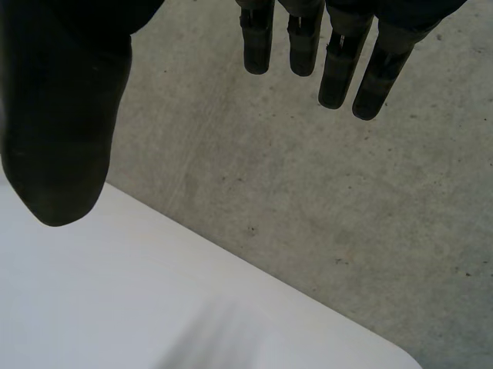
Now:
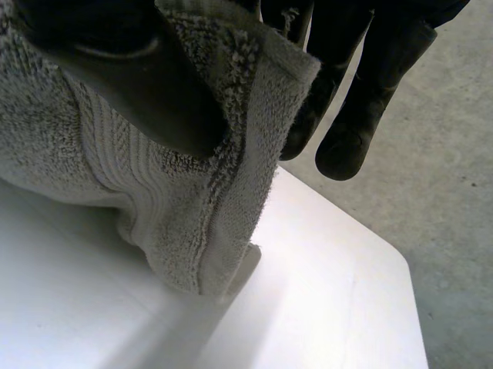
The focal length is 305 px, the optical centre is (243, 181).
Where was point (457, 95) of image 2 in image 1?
[433, 190]
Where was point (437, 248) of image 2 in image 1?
[447, 345]
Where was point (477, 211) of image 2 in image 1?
[477, 301]
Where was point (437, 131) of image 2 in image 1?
[422, 225]
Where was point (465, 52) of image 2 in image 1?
[432, 151]
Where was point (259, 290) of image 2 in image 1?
out of view
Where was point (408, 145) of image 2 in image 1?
[397, 241]
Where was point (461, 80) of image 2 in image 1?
[433, 176]
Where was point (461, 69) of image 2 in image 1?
[431, 166]
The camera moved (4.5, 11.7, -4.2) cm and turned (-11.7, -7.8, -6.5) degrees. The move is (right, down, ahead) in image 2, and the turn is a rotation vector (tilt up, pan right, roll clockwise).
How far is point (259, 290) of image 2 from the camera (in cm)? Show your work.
In image 1: out of view, so can't triangulate
Estimated depth ≈ 36.2 cm
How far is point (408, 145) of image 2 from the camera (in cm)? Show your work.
In image 1: (397, 241)
Lens distortion: small
Corrected for the turn = (397, 241) rotated by (11.7, 7.8, 6.5) degrees = (443, 201)
Parallax in y = 201 - 145 = 56 px
Pixels from centre = 201 - 181 = 20 px
Depth = (focal length × move down - pixels from centre × move ahead) / parallax = (305 × 11.7 - 20 × (-4.2)) / 56 = (3568.5 - (-84)) / 56 = 3652.5 / 56 = 65.2 cm
